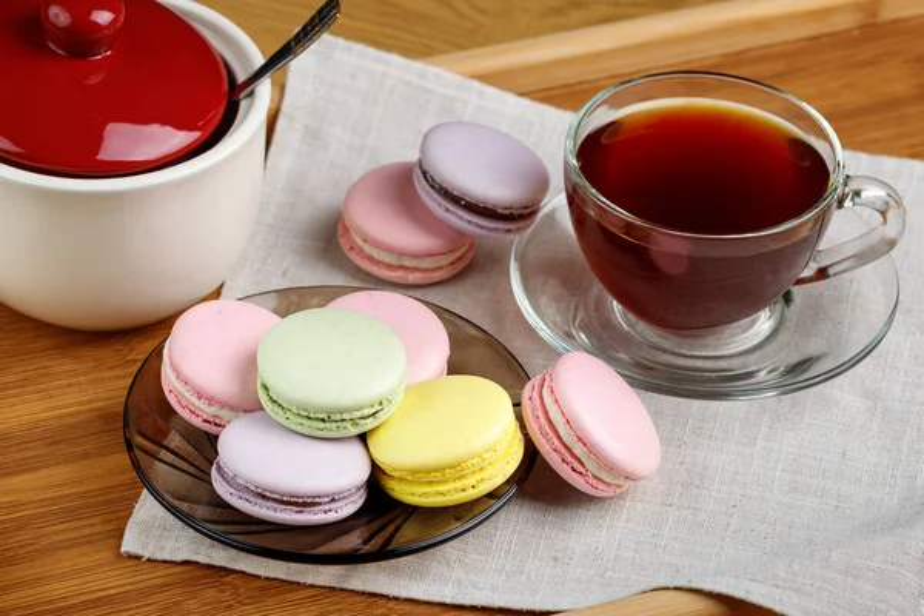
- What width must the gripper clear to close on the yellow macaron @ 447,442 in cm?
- Looks like 4.6 centimeters.
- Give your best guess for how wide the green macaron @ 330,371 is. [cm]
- About 4.5 centimeters, judging by the image.
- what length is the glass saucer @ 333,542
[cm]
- It's 12.3 centimeters long.
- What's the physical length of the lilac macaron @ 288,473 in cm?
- Roughly 4.6 centimeters at its longest.
